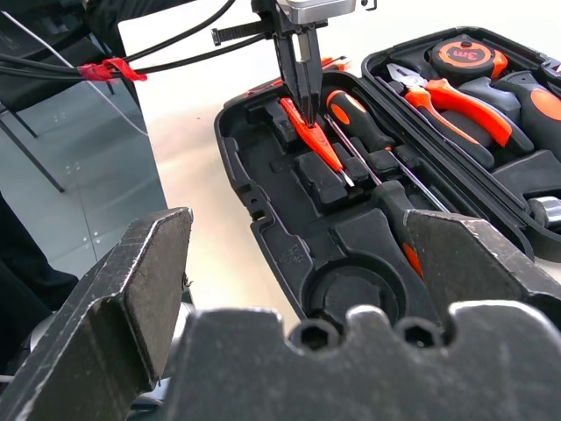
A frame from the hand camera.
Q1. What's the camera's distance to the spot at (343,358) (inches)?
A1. approx. 1.9 inches

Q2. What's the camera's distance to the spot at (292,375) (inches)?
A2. approx. 1.8 inches

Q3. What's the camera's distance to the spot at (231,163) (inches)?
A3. approx. 10.0 inches

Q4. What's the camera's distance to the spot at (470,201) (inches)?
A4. approx. 8.5 inches

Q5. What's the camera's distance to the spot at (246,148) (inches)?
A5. approx. 11.8 inches

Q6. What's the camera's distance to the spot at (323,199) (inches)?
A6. approx. 9.3 inches

